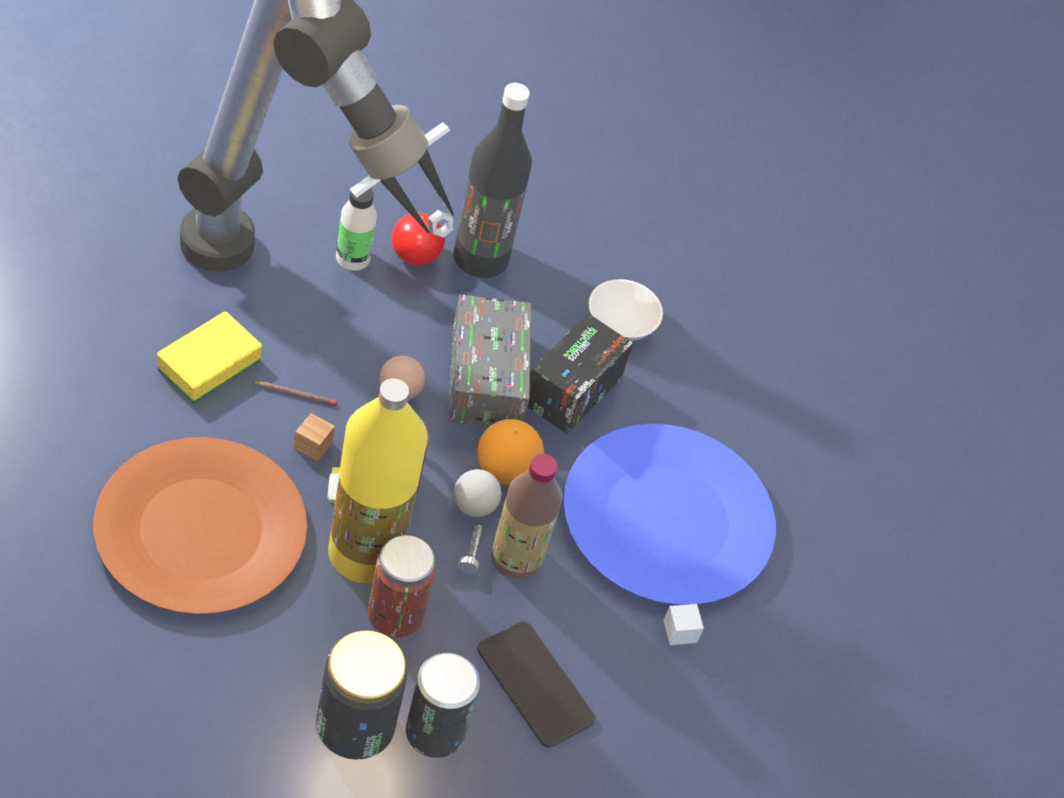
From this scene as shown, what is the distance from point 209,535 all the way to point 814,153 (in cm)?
110.1

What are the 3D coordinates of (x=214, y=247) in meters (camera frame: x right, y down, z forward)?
(-0.406, -0.193, 2.373)

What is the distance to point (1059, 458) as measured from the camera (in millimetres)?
2440

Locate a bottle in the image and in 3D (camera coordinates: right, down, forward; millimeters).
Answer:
(528, 520), at (-4, 136, 2089)

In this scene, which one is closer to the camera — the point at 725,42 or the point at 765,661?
the point at 765,661

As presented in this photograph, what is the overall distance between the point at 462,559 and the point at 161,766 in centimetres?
42.1

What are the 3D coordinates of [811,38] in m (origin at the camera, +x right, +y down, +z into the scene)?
(0.433, -0.558, 2.877)

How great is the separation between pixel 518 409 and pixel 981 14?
1194mm

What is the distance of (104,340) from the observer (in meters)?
2.298

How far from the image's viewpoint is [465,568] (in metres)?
2.173

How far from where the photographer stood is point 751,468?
2.323 metres

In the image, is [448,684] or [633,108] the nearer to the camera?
[448,684]

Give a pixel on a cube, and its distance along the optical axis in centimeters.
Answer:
(314, 436), 222.0 centimeters

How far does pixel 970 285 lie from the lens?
8.553 ft

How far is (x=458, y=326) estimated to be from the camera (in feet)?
7.622

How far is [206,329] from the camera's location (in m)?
2.294

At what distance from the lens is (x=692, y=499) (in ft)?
7.529

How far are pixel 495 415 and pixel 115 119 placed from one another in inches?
27.41

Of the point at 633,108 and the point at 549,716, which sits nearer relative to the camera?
the point at 549,716
